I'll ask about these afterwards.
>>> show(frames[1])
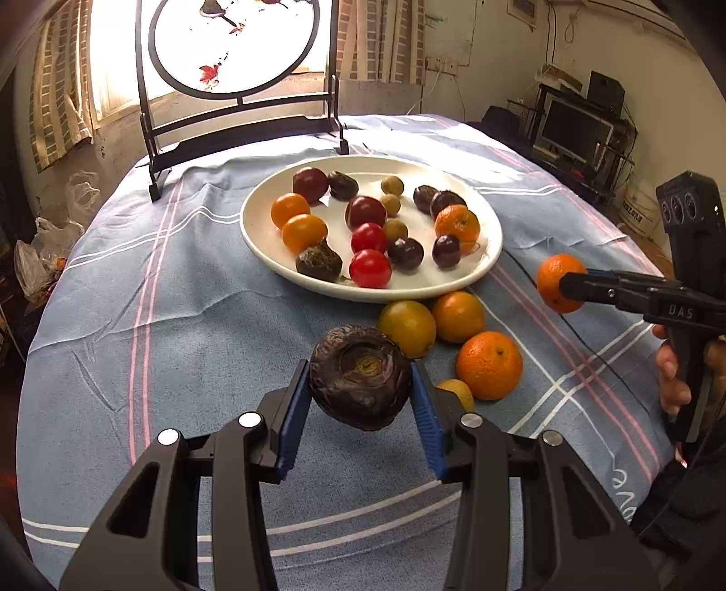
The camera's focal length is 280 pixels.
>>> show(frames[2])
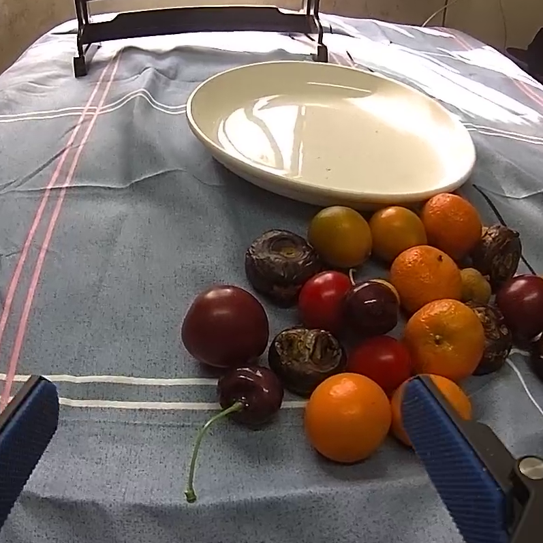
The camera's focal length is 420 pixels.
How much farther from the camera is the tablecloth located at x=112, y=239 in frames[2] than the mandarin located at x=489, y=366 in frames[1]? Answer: 12.5 cm
